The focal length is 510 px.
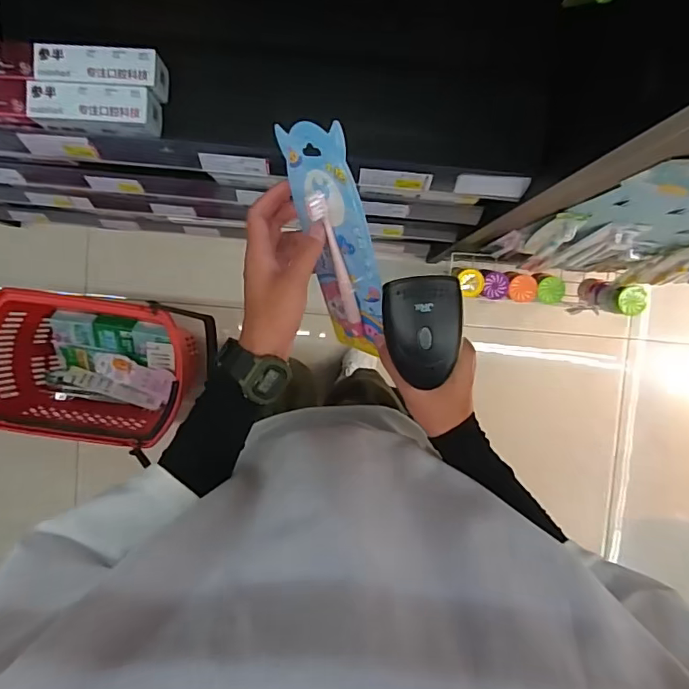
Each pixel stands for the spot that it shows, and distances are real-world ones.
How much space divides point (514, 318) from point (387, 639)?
4.570ft

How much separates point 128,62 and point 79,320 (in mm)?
815

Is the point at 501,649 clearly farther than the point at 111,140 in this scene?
No

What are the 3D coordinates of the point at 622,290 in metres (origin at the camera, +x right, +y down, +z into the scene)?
(0.614, -0.120, 1.125)

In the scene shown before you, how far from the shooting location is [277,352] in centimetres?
42.9

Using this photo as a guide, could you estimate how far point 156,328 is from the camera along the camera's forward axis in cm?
124.8

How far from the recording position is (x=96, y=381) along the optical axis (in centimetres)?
125.7

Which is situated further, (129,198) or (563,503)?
(563,503)

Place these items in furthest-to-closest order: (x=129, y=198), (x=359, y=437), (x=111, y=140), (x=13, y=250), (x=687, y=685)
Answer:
(x=13, y=250)
(x=129, y=198)
(x=111, y=140)
(x=359, y=437)
(x=687, y=685)

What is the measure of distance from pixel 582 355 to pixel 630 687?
134.2cm

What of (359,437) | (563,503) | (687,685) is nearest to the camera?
(687,685)

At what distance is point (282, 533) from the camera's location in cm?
33.8

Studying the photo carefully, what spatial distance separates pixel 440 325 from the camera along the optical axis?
405mm

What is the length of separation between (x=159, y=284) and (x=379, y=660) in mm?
1364

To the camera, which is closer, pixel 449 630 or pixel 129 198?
pixel 449 630

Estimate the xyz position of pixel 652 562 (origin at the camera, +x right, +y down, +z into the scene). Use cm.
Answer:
(116.6, 82.6, 192.7)

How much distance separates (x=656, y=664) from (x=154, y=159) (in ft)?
2.48

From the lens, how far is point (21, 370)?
123.5 cm

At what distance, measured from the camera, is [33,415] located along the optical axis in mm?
1191

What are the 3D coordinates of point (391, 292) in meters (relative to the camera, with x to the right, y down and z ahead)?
(0.038, -0.042, 0.412)

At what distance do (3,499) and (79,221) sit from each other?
1059 millimetres

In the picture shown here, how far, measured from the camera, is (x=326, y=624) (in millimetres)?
249

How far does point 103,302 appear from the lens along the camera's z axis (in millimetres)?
1170
